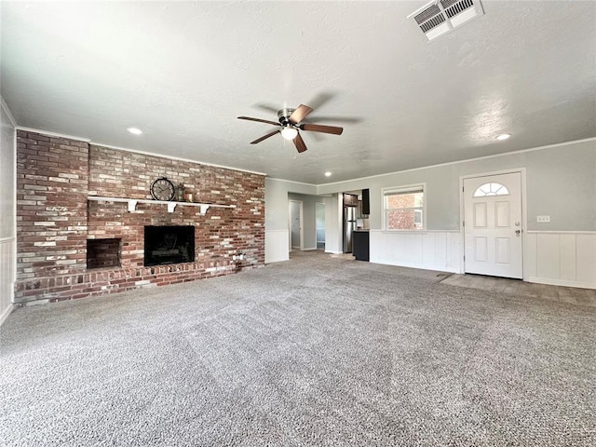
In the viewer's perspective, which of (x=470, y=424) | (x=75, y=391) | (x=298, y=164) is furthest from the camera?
(x=298, y=164)

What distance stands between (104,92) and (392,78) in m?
2.86

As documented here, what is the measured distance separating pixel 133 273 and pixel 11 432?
3.17 metres

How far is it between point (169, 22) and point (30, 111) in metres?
2.64

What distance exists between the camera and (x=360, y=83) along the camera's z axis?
2166 millimetres

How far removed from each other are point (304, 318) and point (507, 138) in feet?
14.1

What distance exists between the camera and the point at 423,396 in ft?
4.79

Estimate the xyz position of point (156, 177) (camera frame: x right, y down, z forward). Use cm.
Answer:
(-278, -91, 446)

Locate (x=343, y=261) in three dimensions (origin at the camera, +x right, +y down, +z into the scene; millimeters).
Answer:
(1337, 1117, 6703)

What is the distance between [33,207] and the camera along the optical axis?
326 centimetres

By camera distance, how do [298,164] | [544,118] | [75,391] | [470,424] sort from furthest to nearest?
[298,164]
[544,118]
[75,391]
[470,424]

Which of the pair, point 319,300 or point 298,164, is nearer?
point 319,300

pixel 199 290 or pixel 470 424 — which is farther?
pixel 199 290

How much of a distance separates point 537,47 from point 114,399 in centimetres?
390

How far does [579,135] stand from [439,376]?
15.1 ft

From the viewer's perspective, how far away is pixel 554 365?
1.78m

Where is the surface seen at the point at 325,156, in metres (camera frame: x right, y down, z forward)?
(0.56, -1.36, 4.62)

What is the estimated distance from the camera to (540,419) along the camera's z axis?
129cm

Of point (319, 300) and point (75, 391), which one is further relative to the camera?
point (319, 300)

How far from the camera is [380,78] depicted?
6.91 feet

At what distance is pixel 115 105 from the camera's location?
2.58m

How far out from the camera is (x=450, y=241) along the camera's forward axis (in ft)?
17.2

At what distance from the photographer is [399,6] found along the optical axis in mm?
1408
